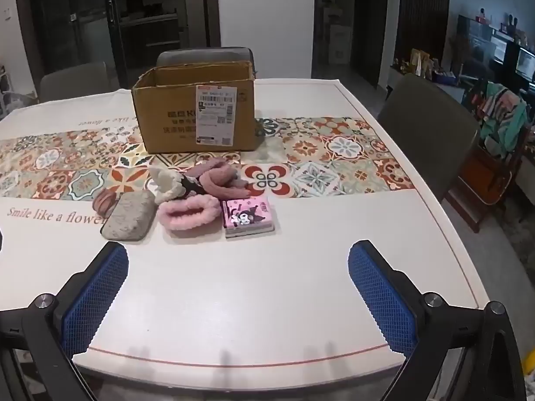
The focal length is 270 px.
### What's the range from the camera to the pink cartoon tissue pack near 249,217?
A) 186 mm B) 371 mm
B)

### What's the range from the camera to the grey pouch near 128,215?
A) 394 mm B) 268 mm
A)

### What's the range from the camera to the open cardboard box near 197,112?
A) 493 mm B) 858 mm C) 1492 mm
A)

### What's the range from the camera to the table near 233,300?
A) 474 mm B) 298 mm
B)

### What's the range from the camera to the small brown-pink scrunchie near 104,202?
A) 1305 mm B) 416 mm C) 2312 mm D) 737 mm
B)

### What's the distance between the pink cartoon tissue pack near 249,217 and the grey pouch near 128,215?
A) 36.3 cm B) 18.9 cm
B)

